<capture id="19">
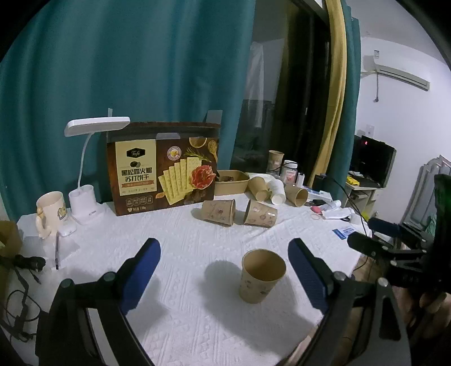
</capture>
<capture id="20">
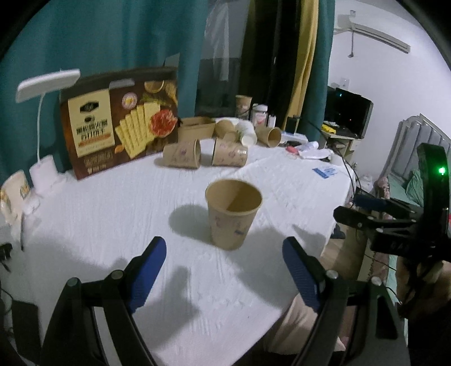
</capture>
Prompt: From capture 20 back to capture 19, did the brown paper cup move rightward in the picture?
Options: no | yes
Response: yes

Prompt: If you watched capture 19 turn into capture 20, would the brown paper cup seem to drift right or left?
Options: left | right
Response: left

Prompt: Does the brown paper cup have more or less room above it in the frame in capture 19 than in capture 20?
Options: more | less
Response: more

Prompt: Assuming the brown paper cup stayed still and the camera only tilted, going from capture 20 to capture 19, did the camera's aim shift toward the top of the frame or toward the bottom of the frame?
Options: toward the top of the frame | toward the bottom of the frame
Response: toward the top of the frame

